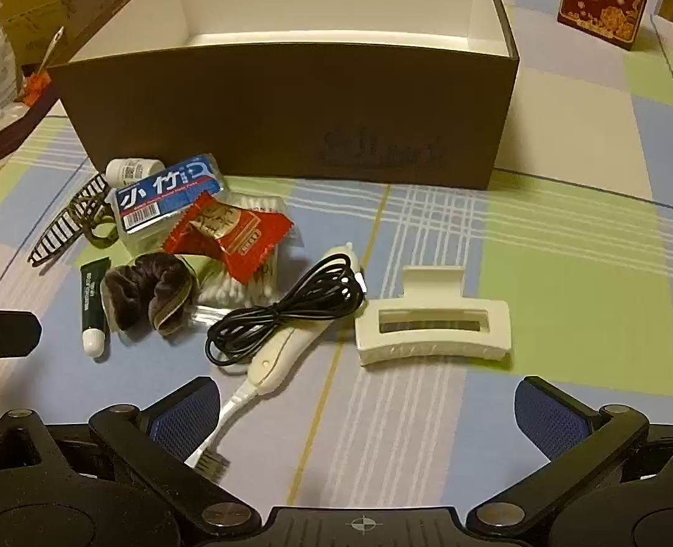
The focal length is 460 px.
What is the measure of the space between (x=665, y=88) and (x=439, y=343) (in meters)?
0.447

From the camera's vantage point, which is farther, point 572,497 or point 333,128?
point 333,128

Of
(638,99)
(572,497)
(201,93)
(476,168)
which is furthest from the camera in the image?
(638,99)

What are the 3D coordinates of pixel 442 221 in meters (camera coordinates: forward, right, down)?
(0.322, 0.074, -0.036)

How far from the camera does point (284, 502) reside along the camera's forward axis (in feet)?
0.727

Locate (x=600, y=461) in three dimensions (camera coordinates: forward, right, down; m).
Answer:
(0.067, 0.045, 0.033)

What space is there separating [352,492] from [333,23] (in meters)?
0.467

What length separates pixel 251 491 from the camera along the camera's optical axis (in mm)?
226

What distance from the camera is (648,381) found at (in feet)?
0.786

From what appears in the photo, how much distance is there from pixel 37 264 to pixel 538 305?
0.370 meters

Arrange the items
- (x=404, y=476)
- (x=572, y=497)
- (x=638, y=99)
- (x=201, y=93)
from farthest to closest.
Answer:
(x=638, y=99) → (x=201, y=93) → (x=404, y=476) → (x=572, y=497)

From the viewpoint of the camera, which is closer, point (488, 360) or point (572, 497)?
point (572, 497)

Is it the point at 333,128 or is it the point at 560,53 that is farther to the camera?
the point at 560,53

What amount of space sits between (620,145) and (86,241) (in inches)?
18.45

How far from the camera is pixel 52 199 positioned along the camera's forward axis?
36.6cm

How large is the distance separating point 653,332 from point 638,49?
43.1cm

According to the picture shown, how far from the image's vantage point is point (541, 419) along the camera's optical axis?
4.41 inches

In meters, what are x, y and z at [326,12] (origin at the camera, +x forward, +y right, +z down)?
(0.461, -0.014, -0.289)

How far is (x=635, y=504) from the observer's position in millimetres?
51

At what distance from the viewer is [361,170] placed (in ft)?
1.114

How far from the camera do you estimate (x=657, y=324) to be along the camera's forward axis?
0.856 ft

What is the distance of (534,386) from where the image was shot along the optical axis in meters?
0.119

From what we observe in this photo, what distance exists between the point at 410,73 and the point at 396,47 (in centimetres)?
2.0
